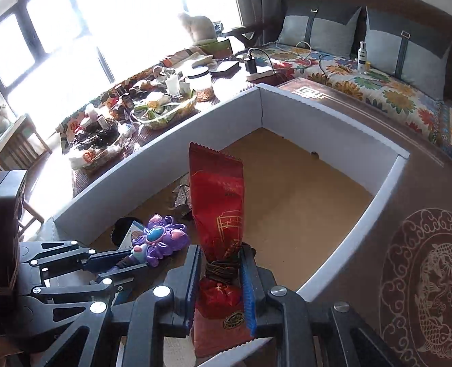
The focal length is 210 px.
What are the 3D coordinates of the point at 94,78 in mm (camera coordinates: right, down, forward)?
(-1815, -1524, 2233)

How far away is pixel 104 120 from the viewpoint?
65.7 centimetres

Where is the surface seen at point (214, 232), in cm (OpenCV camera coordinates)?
(-0.6, 2.7, 11.4)

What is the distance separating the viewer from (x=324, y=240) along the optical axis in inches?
10.11

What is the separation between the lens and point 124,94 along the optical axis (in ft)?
2.362

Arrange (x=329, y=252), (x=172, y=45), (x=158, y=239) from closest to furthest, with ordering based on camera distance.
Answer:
(x=158, y=239), (x=329, y=252), (x=172, y=45)

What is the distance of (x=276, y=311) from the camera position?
6.9 cm

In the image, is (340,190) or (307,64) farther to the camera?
(307,64)

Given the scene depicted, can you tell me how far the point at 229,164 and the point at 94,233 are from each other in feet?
1.093

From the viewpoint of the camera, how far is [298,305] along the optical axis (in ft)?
0.221

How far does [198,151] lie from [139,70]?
1300mm

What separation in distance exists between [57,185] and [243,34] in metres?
2.002

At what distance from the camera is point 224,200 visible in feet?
0.387

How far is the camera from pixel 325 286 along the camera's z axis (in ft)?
0.453

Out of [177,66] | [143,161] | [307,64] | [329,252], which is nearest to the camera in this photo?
[329,252]

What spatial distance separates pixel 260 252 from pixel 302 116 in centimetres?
23.9

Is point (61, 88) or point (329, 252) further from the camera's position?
point (61, 88)

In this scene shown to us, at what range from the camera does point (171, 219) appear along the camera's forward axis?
223 mm

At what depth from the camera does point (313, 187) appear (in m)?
0.318

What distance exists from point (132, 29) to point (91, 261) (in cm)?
314.9

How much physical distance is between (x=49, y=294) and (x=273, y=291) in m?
0.161

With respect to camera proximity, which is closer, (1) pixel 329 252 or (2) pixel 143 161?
(1) pixel 329 252

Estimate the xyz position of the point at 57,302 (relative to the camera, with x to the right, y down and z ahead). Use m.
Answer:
(-0.131, 0.090, 0.101)
